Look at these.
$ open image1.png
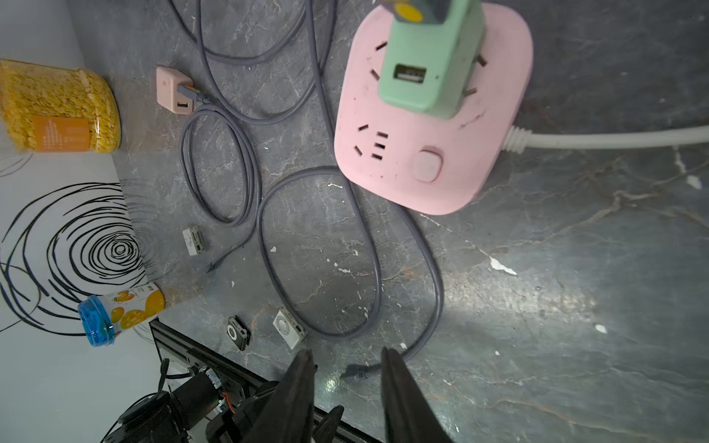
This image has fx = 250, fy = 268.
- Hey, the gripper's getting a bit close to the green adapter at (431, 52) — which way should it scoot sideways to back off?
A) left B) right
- A) left
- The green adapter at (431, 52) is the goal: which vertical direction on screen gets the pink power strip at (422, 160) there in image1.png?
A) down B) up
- B) up
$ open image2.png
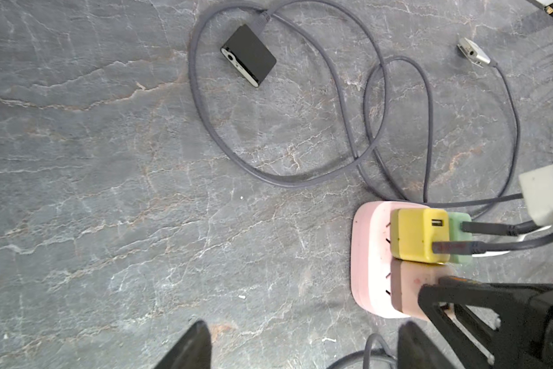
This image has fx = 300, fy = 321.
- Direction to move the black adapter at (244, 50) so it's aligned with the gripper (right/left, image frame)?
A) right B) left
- A) right
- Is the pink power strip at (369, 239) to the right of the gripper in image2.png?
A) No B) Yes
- B) Yes
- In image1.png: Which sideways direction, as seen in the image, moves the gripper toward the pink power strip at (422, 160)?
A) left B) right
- B) right
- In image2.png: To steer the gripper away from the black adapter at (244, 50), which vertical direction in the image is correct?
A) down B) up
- A) down
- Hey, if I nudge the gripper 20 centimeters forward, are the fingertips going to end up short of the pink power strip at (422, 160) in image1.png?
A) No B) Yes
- A) No
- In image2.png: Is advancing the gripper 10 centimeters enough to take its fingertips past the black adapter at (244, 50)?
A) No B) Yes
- A) No
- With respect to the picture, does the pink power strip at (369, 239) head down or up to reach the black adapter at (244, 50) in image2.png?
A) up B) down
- A) up
